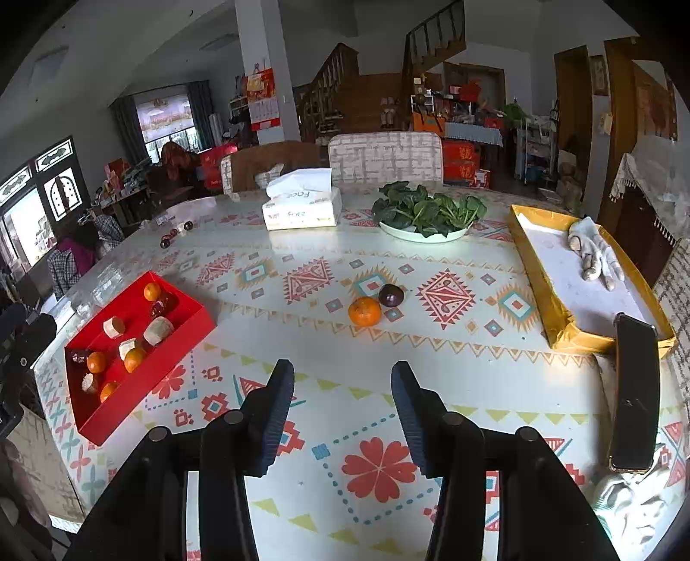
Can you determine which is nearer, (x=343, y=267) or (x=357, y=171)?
(x=343, y=267)

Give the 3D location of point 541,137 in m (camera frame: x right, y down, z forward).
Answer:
(2.716, -2.176, 2.292)

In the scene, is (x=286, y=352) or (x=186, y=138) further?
(x=186, y=138)

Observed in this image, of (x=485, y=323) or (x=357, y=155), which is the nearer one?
(x=485, y=323)

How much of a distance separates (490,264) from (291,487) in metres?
0.365

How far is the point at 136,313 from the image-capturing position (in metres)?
0.357

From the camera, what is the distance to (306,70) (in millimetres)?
3500

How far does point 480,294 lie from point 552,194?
11.156 feet

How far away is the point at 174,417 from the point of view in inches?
8.38

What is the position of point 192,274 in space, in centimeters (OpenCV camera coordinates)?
(-27.1, -4.3, 42.9)

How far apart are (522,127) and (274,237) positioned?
4.010m

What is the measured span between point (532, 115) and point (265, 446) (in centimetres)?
432.1

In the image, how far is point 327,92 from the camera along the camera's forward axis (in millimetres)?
3111

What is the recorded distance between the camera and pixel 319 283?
1.158ft

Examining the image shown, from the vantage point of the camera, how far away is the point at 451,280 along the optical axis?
0.323 meters

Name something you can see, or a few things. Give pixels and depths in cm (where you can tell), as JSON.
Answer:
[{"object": "dark plum", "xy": [391, 294], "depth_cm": 28.8}, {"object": "glove", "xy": [593, 253]}, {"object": "tissue box", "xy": [302, 207], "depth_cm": 46.2}, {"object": "yellow box", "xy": [535, 268], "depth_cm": 27.1}, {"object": "red tray", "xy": [181, 341], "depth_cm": 27.0}, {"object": "black phone", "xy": [636, 389]}]

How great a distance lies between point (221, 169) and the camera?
101.5cm

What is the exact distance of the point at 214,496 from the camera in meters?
0.043
